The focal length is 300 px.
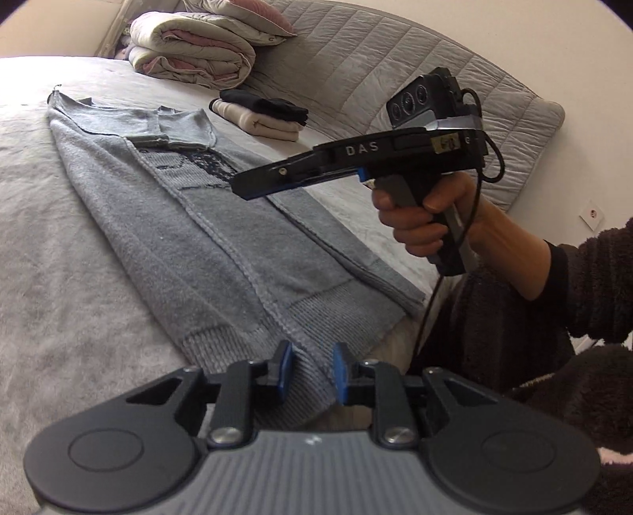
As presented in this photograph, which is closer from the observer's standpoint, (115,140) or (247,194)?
(247,194)

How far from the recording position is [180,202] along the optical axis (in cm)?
22.5

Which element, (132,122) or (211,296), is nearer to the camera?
(211,296)

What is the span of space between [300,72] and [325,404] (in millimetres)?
1281

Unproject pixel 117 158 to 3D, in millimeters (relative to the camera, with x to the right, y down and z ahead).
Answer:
(-191, -118, 228)

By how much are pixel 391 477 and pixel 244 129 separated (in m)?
0.669

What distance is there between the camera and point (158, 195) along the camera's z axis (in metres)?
0.221

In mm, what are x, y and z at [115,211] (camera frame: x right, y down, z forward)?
(-137, -46, 170)

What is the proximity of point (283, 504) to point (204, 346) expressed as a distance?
0.103m

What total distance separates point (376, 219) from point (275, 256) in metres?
0.298

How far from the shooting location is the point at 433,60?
79.8 cm

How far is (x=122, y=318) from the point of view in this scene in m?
0.128

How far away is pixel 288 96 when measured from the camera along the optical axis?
1.049 metres

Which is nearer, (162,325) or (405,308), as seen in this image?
(162,325)

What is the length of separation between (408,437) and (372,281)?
9.00 inches

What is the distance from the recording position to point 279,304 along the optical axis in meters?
0.188

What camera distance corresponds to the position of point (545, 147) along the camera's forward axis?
670 millimetres

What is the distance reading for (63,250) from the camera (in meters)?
0.134

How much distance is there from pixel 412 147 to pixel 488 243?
7.06 inches

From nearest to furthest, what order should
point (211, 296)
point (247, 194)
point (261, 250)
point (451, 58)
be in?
1. point (211, 296)
2. point (247, 194)
3. point (261, 250)
4. point (451, 58)

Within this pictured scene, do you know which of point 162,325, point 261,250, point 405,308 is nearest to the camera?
point 162,325

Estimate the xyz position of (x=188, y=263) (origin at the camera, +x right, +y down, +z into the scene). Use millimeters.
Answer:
(-78, -9, 176)

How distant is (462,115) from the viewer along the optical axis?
182 mm
